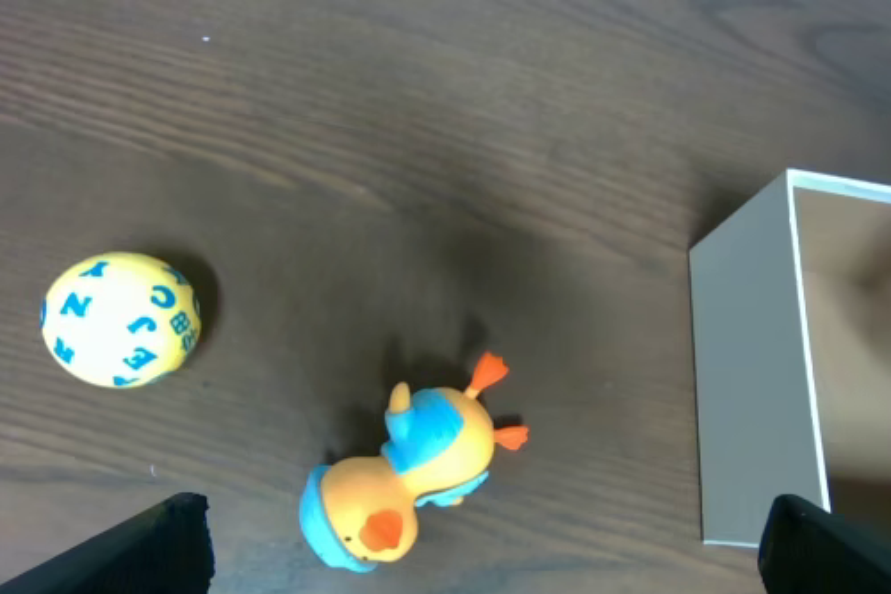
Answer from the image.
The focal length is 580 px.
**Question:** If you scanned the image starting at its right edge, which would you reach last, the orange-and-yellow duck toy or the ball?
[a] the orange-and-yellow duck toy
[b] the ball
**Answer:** [b] the ball

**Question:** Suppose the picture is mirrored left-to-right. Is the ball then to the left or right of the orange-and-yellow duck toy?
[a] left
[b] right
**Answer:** [b] right

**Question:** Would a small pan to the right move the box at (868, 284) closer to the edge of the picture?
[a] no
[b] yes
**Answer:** [a] no

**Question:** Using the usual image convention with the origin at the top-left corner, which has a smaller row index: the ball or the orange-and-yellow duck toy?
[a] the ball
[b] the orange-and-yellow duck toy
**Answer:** [a] the ball

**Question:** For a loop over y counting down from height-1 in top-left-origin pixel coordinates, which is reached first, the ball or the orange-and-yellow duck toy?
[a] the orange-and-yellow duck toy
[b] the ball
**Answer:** [a] the orange-and-yellow duck toy

